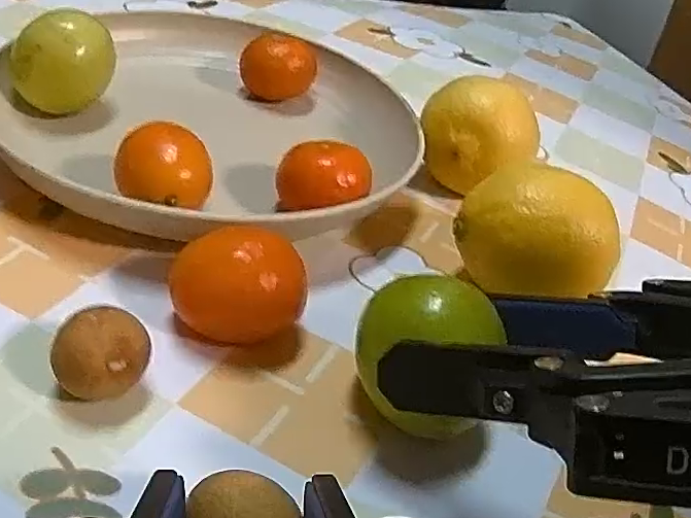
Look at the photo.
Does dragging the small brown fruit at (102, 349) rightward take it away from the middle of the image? no
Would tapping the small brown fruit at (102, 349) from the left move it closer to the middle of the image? yes
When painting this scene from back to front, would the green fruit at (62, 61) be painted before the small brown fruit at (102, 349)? yes
